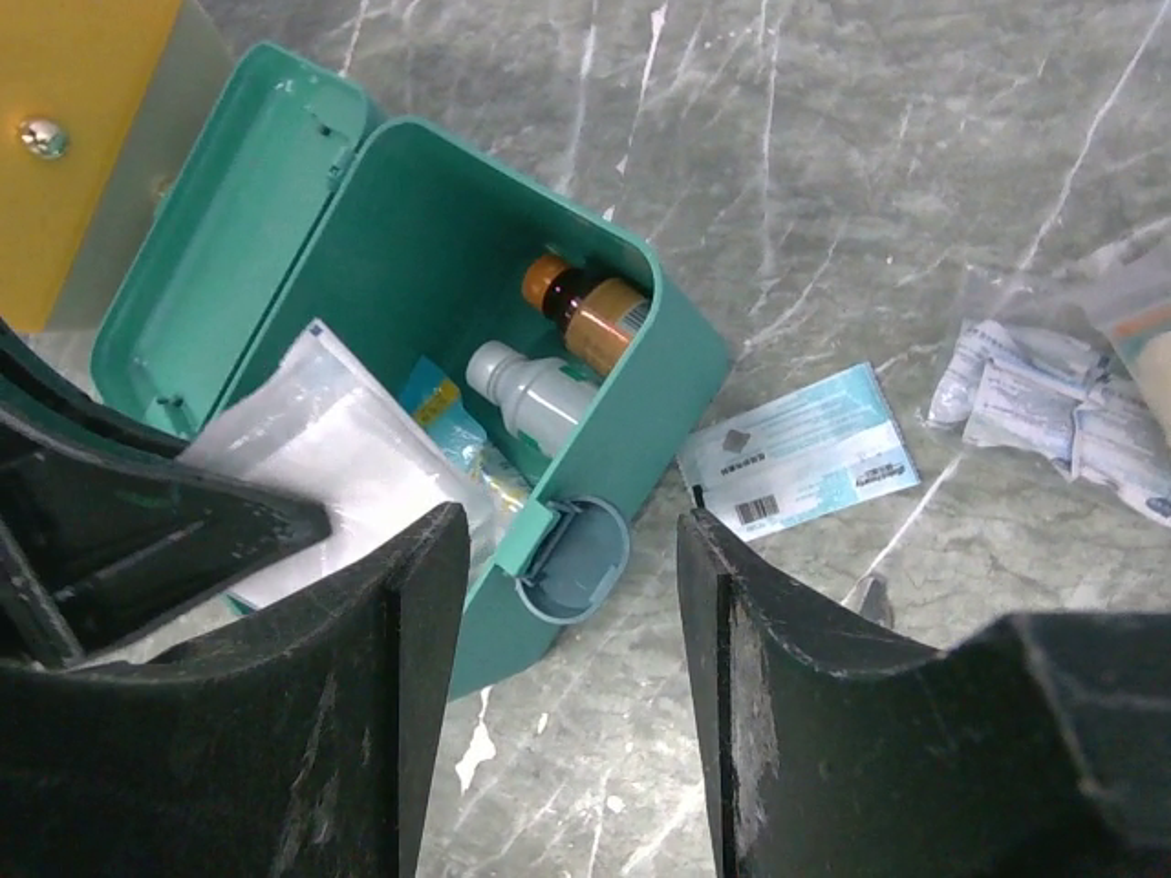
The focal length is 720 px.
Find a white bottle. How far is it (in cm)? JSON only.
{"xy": [542, 397], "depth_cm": 34.2}
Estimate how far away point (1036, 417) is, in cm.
28.5
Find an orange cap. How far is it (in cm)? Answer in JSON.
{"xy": [542, 273], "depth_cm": 35.7}
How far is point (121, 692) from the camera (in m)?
0.04
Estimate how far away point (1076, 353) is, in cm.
29.1
